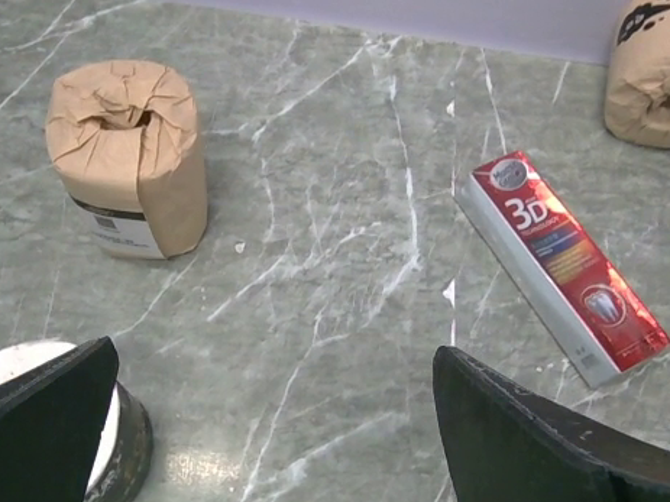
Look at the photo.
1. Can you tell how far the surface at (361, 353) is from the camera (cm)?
Approximately 43.6 cm.
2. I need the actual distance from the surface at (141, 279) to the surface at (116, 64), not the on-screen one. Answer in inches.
Approximately 6.3 in.
